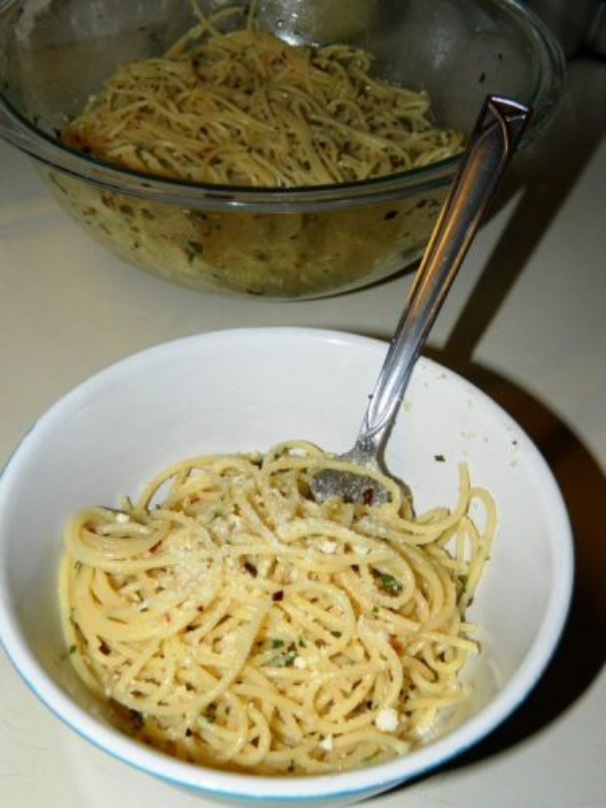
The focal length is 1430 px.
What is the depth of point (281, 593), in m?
0.389
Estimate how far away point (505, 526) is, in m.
0.391
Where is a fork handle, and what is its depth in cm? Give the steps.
Position in the image: (443, 257)
Endpoints: (362, 451), (508, 99)
Apparent size = sqrt((508 - 362)**2 + (451 - 99)**2) = 381 px
Real size ~ 10.5 cm
Distance from the camera = focal length * real size / apparent size = 1430 * 10.5 / 381 = 39.4 cm
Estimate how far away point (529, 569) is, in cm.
37.3
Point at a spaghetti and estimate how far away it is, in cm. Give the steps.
Position in the image: (273, 613)
Endpoints: (63, 606), (471, 626)
Apparent size = sqrt((471 - 63)**2 + (626 - 606)**2) = 408 px
Real size ~ 11.1 cm
Distance from the camera = focal length * real size / apparent size = 1430 * 11.1 / 408 = 38.9 cm
